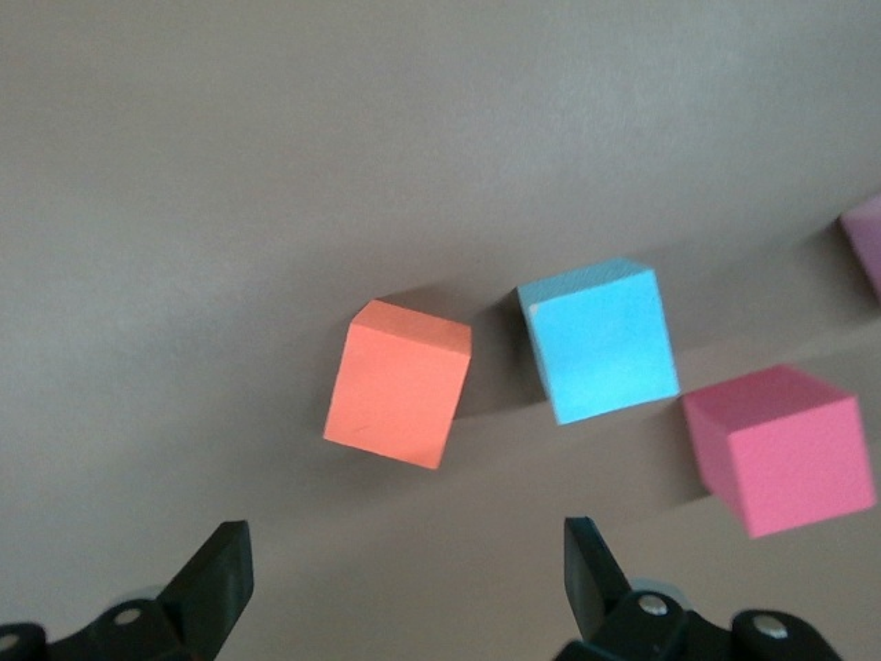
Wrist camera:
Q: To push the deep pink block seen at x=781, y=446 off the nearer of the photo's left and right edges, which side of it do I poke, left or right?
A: Left
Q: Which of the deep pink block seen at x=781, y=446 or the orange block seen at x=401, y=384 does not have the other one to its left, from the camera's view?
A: The orange block
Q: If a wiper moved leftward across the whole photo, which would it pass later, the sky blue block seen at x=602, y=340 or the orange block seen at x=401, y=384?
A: The orange block
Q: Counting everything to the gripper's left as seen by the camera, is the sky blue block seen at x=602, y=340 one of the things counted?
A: No
